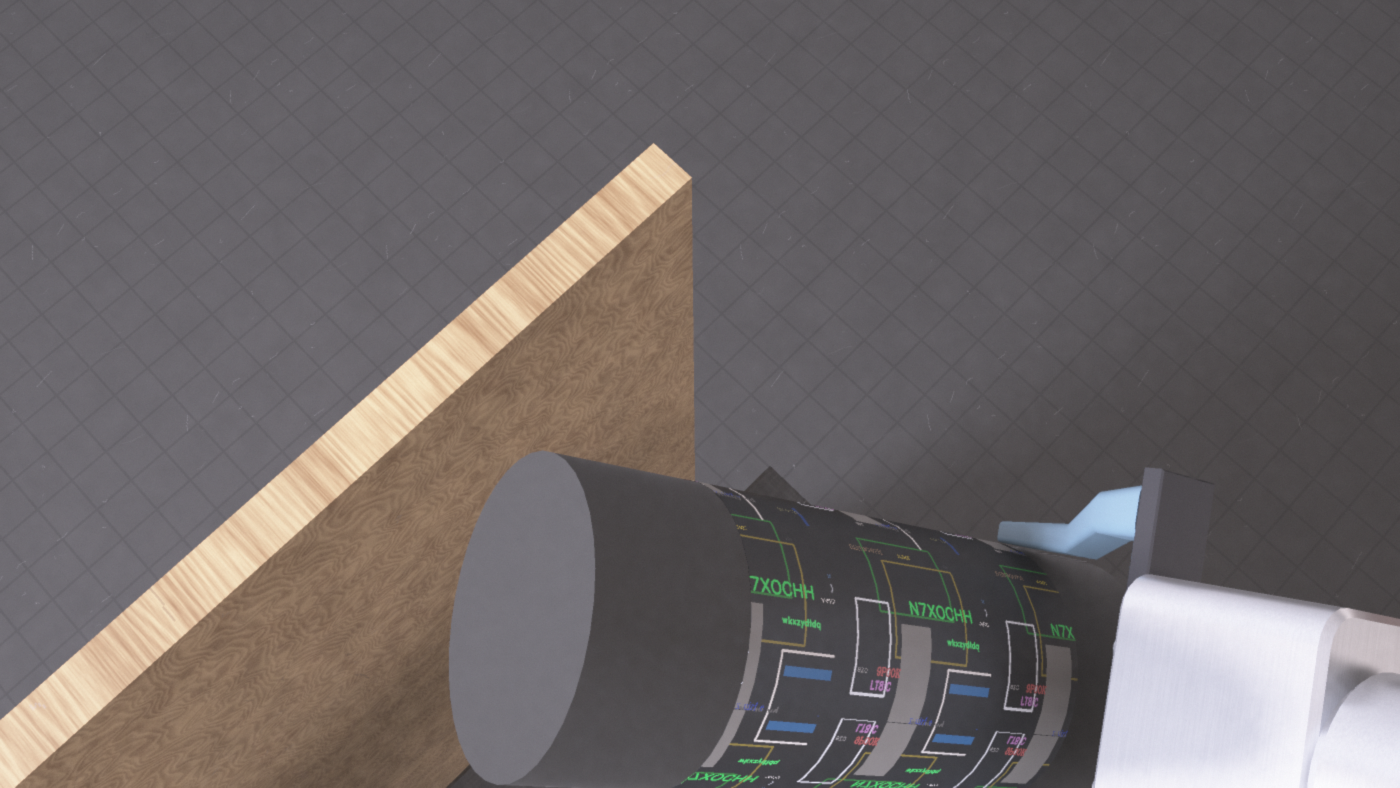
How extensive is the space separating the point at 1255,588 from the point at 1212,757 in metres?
1.440

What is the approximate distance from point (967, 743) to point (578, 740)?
4.32 inches

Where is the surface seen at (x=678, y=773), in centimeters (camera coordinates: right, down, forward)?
(-0.5, 8.6, 26.6)

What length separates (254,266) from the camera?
1681 mm

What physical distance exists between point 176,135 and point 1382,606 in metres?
1.813

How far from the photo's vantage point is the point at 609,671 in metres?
0.242

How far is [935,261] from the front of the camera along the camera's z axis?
1.685 m

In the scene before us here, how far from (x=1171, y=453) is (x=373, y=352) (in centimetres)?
111.1

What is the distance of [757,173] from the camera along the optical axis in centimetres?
172.6

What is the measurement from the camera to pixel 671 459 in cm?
77.4

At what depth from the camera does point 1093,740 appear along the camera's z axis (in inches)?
12.73

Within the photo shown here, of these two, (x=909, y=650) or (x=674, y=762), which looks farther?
(x=909, y=650)

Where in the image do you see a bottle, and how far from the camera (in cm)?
[764, 643], 26.3 cm

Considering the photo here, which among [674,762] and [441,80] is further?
[441,80]

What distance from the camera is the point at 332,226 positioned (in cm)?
170.0

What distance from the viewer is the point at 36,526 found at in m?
1.569

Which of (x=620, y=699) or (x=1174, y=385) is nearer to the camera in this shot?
(x=620, y=699)

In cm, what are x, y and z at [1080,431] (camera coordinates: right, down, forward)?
(52.3, 5.2, 161.0)
